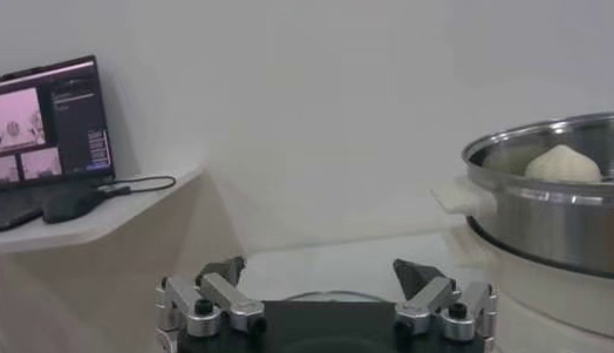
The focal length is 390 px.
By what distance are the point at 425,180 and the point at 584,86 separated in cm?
31.4

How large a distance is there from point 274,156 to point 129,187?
0.276 m

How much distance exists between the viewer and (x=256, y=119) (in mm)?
773

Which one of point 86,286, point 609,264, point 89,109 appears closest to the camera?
point 609,264

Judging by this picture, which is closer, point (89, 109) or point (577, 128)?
point (577, 128)

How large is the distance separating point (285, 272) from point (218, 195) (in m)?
0.226

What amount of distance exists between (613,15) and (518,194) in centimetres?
54.1

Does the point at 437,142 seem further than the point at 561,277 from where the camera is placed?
Yes

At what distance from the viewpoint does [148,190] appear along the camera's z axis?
63.4cm

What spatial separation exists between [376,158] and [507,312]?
0.409 meters

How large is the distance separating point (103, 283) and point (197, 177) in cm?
36.4

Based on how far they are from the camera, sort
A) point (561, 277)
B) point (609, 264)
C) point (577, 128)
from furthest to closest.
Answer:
1. point (577, 128)
2. point (561, 277)
3. point (609, 264)

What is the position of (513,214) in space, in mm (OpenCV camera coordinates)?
(181, 33, 337)

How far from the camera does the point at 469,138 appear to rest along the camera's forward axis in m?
0.718

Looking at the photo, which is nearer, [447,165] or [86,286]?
[447,165]

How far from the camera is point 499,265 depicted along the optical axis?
37.3 centimetres

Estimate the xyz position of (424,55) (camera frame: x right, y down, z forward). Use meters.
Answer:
(0.215, -0.220, 0.700)

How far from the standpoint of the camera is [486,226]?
380mm

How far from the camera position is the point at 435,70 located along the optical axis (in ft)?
2.304

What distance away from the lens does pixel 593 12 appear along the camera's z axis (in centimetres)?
64.3

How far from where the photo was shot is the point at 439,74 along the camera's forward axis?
2.306 feet

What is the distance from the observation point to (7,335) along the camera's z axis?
3.247ft

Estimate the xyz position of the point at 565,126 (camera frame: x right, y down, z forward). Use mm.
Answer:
(329, -64, 487)
